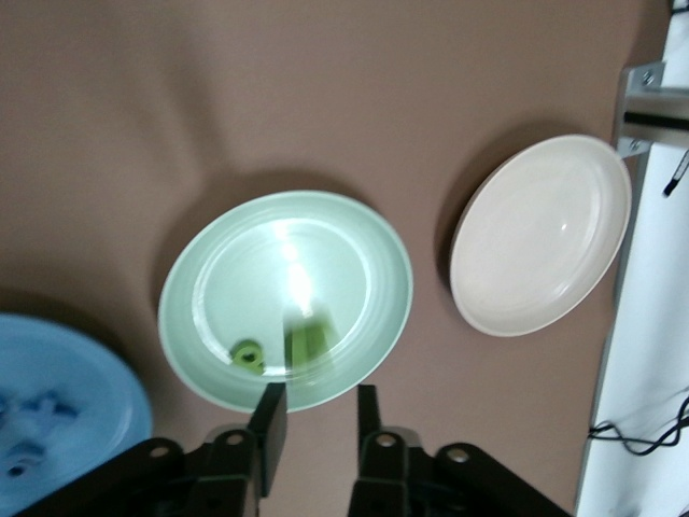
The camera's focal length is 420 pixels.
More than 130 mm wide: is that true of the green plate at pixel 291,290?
Yes
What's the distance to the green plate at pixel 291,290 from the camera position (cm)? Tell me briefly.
The green plate at pixel 291,290 lies at roughly 34.1 cm from the camera.
